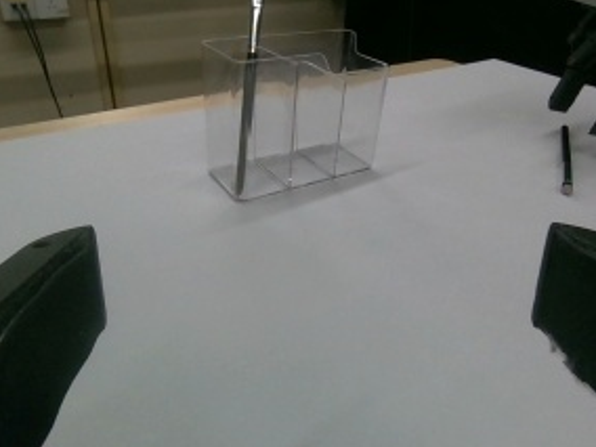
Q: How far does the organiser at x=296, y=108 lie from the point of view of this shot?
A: Around 30.6cm.
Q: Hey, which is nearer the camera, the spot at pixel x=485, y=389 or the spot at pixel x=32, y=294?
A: The spot at pixel x=32, y=294 is nearer.
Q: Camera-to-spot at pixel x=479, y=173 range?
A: The camera is 39.0cm from the spot at pixel x=479, y=173.
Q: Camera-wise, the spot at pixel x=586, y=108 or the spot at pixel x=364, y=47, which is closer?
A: The spot at pixel x=586, y=108 is nearer.
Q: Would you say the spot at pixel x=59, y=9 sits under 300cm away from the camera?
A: Yes.
